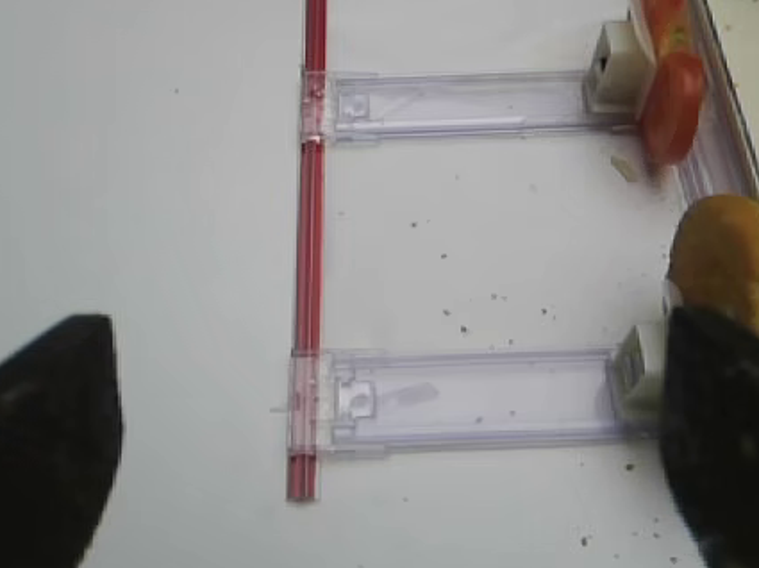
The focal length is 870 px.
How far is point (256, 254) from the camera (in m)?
0.37
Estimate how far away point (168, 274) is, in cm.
36.5
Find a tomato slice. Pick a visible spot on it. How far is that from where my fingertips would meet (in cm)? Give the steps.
Where the fingertips would meet: pixel (393, 371), depth: about 12.1 cm
Tomato slice: pixel (667, 122), depth: about 34.8 cm
Forward = object depth - fingertip depth = 34.8 - 12.1 = 22.7 cm
Right of the fingertips: about 11.1 cm
Down from the fingertips: about -4.7 cm
Distance = sqrt(forward^2 + right^2 + down^2) = sqrt(22.7^2 + 11.1^2 + (-4.7)^2) = 25.7 cm
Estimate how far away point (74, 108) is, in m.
0.41
